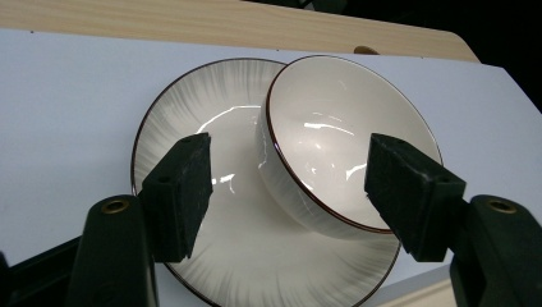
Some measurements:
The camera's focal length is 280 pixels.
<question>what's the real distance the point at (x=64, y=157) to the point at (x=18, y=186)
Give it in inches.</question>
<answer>Approximately 1.0 inches</answer>
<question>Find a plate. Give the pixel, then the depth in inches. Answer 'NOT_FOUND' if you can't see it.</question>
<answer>(x=191, y=120), 7.7 inches</answer>
